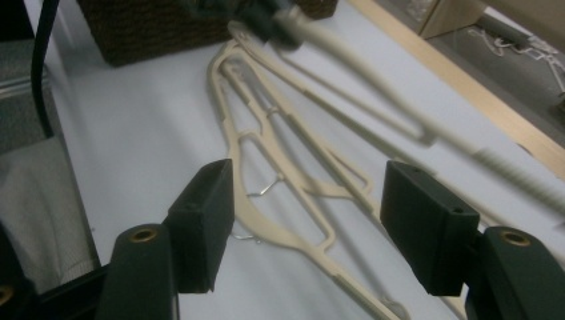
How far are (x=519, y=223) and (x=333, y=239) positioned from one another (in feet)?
0.71

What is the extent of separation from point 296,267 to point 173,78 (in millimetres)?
278

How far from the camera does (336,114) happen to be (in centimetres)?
37.2

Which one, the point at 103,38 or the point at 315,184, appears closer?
the point at 315,184

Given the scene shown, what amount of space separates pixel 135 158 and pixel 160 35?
0.17 meters

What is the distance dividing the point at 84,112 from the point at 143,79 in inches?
3.11

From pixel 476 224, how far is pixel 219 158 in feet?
0.89

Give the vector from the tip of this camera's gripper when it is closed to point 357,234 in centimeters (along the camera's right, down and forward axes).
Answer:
(6.7, 6.4, 17.3)

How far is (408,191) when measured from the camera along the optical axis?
88 mm

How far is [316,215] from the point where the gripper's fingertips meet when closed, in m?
0.18

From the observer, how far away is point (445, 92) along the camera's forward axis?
17.01 inches

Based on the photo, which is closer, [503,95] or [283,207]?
[283,207]

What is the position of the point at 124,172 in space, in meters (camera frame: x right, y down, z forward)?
(-0.158, 0.012, 0.291)

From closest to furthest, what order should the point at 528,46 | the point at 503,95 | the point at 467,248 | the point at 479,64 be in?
the point at 467,248
the point at 503,95
the point at 479,64
the point at 528,46

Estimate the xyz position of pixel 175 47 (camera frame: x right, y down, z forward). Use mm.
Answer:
(-143, -154, 389)

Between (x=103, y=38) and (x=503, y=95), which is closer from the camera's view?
(x=103, y=38)

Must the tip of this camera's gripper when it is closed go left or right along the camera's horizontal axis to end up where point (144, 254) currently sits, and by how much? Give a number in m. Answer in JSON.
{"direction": "left", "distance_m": 0.038}

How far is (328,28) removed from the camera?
0.49 metres

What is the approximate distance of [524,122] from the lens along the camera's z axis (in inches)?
17.79

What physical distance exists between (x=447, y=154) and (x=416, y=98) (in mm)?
100

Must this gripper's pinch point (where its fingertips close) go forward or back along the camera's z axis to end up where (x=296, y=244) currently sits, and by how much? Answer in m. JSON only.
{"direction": "forward", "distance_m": 0.157}

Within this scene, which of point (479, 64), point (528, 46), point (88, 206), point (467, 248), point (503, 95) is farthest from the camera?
point (528, 46)

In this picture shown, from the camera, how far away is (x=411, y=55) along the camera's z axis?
0.48 metres

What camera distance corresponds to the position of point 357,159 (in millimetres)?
338

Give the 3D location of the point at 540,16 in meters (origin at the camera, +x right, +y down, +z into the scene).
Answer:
(1.190, -0.663, 1.324)

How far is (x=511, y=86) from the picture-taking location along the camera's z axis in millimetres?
1678

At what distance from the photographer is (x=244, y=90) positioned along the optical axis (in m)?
0.37
